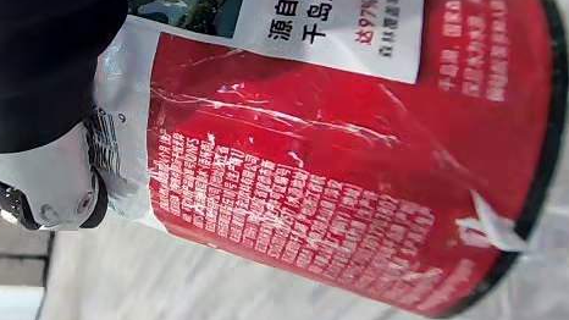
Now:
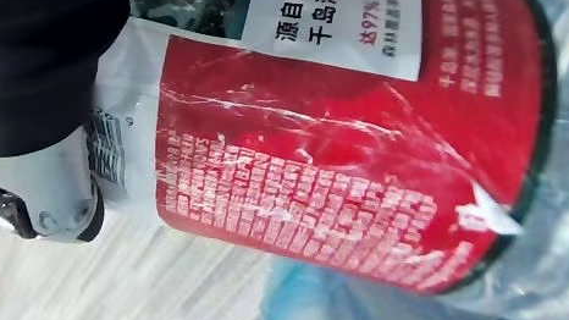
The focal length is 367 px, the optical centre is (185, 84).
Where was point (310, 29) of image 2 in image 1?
moved
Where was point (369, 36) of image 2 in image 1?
moved
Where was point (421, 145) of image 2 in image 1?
moved
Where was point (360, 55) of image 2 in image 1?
moved
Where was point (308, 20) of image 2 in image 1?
moved
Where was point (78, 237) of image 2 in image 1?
on the gripper
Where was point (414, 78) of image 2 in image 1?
moved
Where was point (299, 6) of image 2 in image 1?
moved
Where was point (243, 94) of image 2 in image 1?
moved
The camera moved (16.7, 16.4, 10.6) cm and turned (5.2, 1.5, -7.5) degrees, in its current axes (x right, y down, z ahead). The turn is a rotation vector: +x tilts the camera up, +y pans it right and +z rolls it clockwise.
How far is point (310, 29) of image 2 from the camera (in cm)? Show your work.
In image 1: it moved, so can't triangulate
Depth ≈ 7.7 cm
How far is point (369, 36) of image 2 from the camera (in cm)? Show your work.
In image 1: it moved, so can't triangulate
Depth ≈ 7.6 cm
